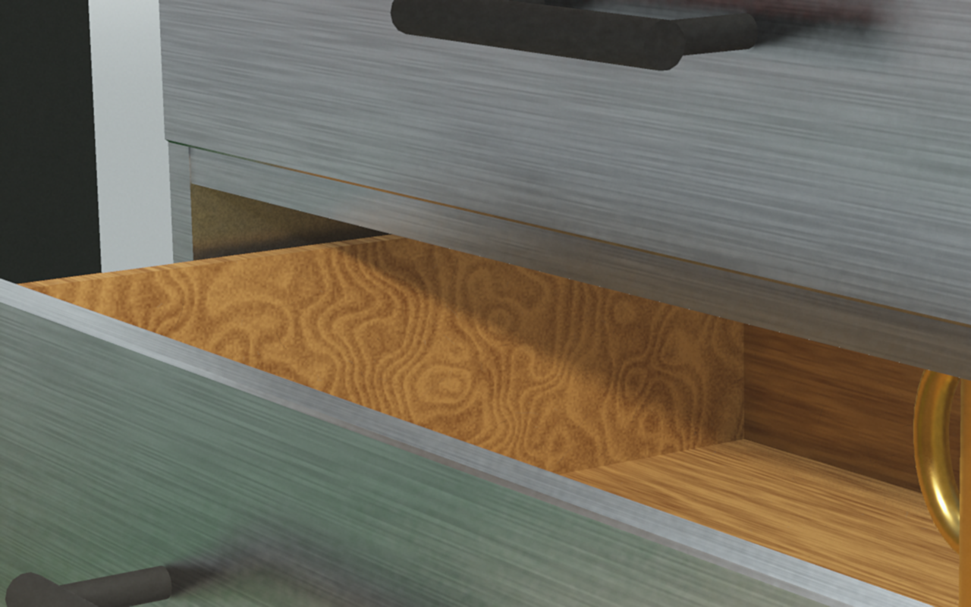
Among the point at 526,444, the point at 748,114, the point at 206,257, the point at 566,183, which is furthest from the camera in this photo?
the point at 526,444

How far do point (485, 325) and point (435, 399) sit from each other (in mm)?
30

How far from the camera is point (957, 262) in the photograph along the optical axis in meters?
0.595

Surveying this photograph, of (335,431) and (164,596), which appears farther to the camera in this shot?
(164,596)

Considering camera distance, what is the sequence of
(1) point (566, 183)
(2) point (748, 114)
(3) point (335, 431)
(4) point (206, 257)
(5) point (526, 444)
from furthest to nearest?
(5) point (526, 444) > (4) point (206, 257) > (1) point (566, 183) > (2) point (748, 114) > (3) point (335, 431)

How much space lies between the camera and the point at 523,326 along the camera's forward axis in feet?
3.150

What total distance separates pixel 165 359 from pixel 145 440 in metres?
0.024

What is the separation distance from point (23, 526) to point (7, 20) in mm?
2446

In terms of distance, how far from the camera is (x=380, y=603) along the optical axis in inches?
23.40

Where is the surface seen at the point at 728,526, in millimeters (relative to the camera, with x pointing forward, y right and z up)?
(910, 76, -70)

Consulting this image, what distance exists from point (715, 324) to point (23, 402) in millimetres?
334

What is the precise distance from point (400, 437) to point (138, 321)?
310 millimetres

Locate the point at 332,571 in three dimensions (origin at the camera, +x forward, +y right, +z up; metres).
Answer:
(0.610, -0.032, -0.056)

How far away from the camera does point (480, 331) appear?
0.951 metres

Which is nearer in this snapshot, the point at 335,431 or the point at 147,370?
the point at 335,431

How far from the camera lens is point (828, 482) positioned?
960mm

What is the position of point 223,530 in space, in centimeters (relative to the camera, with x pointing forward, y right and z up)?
(65.0, -5.8, -5.1)

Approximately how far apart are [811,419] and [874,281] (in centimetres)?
37.2

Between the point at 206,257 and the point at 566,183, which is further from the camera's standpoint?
the point at 206,257

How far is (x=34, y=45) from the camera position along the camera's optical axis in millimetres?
3187

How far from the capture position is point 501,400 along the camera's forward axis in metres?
0.960

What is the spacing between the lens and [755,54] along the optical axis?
64.2cm

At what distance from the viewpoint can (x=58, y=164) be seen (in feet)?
10.669
